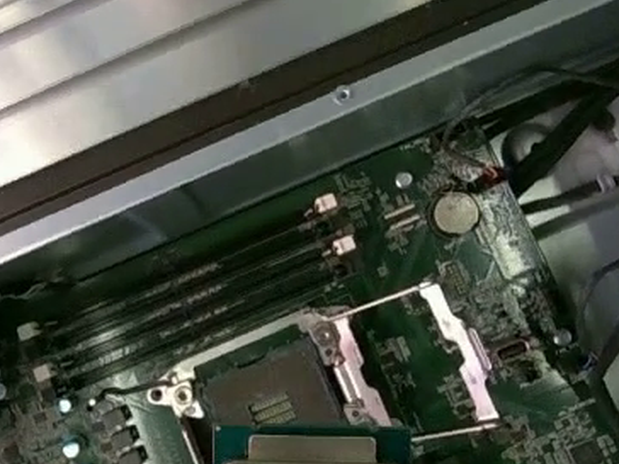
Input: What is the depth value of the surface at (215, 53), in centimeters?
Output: 35.3 cm, roughly.
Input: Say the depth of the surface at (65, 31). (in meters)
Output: Close to 0.350 m.
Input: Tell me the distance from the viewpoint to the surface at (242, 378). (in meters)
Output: 0.308 m, roughly.
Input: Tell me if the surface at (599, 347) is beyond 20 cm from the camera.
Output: yes
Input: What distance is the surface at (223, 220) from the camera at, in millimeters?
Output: The surface at (223, 220) sits about 317 mm away.
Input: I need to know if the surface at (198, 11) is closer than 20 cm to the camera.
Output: no
